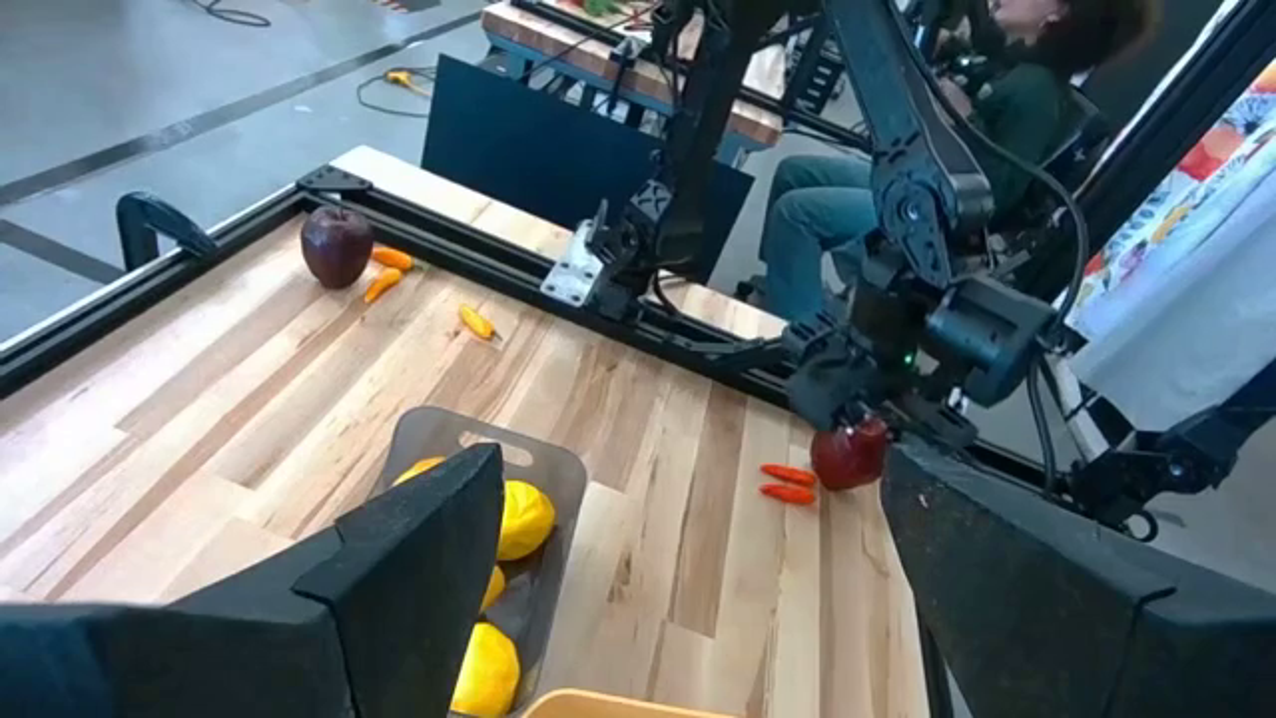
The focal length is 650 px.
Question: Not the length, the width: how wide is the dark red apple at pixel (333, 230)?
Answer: 63 millimeters.

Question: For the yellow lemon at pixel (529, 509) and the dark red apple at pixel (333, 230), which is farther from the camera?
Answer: The dark red apple.

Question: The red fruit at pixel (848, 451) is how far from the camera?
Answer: 621 millimeters.

